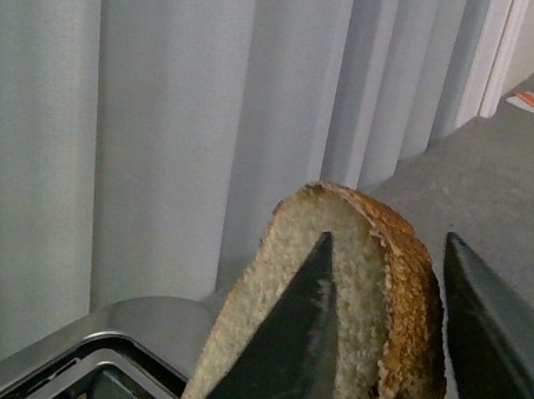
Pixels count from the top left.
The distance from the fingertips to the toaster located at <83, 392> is 193 mm.
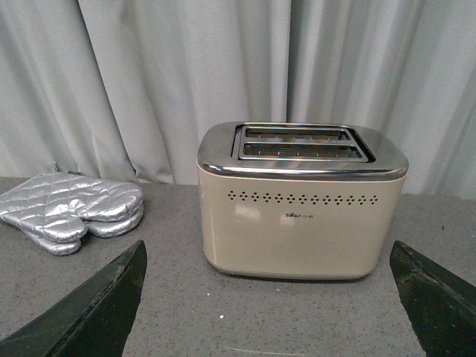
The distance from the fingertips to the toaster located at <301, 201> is 244 mm.
